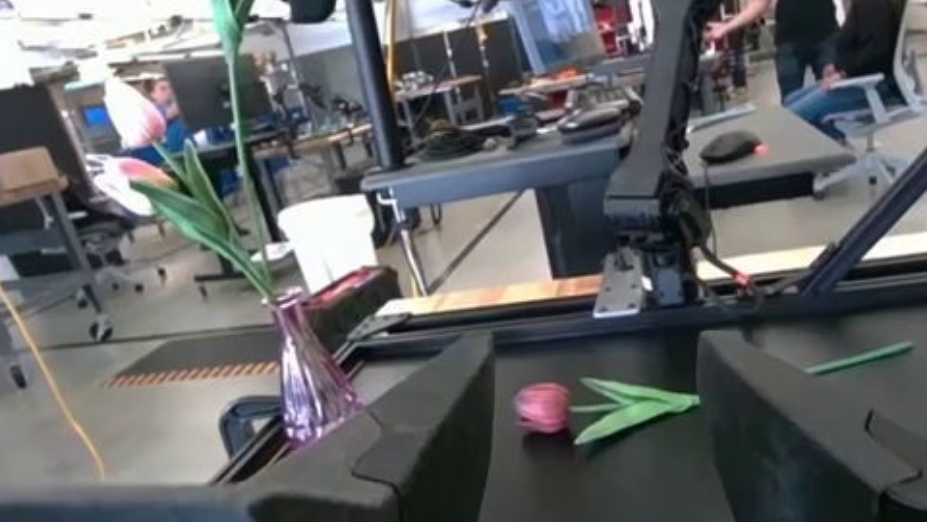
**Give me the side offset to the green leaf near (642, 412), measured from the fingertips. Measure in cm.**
Just about 6.8 centimeters to the right.

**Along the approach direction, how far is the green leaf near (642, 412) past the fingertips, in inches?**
About 12.8 inches.

